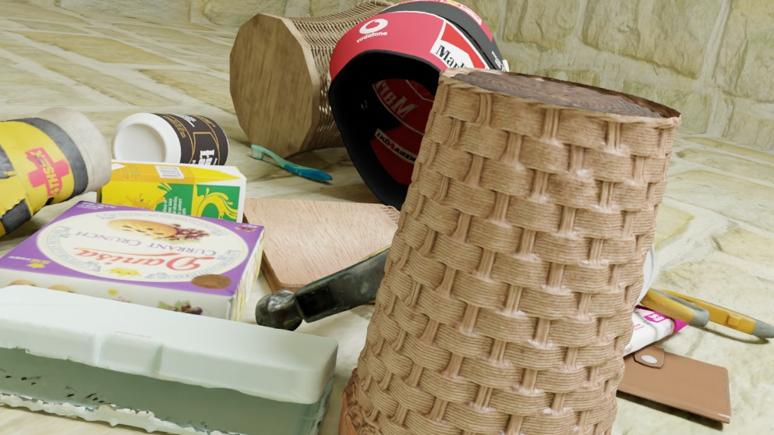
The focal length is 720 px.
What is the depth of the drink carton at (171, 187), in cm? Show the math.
Opposite edges: (97, 192), (244, 212)
True span parallel to the image plane ≈ 13.0 cm
Span in the image = √((244 − 97)² + (212 − 192)²) = 148 px
Depth = focal length × true span ÷ span in the image = 720 × 13.0 ÷ 148 = 63.2 cm
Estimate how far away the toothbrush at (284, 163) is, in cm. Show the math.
Opposite edges: (250, 148), (331, 180)
True span parallel to the image plane ≈ 11.1 cm
Span in the image = √((331 − 250)² + (180 − 148)²) = 87 px
Depth = focal length × true span ÷ span in the image = 720 × 11.1 ÷ 87 = 91.9 cm
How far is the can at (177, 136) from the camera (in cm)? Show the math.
Opposite edges: (114, 136), (228, 142)
True span parallel to the image plane ≈ 11.8 cm
Span in the image = √((228 − 114)² + (142 − 136)²) = 114 px
Depth = focal length × true span ÷ span in the image = 720 × 11.8 ÷ 114 = 74.5 cm
